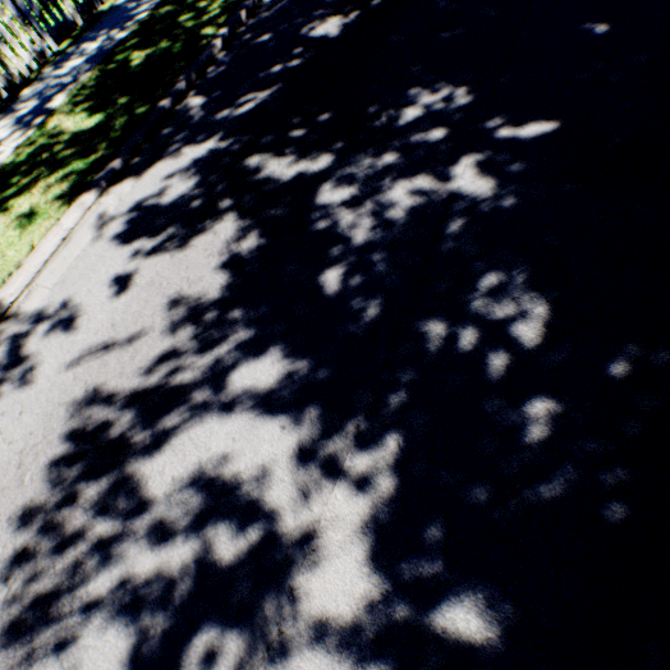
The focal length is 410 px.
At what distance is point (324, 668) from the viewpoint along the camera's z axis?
109 inches

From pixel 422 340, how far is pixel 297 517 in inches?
67.7

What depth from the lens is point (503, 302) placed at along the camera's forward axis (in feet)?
11.6

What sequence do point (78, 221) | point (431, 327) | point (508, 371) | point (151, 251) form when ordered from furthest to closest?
point (78, 221), point (151, 251), point (431, 327), point (508, 371)

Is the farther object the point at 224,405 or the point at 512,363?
the point at 224,405

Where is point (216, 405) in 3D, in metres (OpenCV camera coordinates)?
(-1.05, 0.62, 3.71)

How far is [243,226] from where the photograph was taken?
4.55 meters

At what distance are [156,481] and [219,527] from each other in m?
0.71

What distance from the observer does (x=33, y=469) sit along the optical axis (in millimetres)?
3846

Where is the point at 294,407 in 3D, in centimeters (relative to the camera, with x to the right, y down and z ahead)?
(-34, 61, 354)

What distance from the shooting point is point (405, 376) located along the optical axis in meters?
3.44

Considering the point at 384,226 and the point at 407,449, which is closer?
the point at 407,449

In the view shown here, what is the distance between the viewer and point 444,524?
2.95m

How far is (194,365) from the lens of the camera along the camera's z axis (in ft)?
12.9

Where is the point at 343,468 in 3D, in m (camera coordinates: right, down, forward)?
(0.07, 1.03, 3.25)

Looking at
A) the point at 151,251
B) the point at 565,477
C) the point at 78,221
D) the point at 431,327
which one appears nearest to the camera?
the point at 565,477

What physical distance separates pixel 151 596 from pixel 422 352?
2.78 m

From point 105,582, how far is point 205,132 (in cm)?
516

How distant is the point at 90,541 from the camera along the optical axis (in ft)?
11.3

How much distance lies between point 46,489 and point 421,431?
130 inches

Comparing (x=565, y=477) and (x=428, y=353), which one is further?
(x=428, y=353)

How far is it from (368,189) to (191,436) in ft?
10.00

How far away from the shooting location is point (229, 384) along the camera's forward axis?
377 centimetres
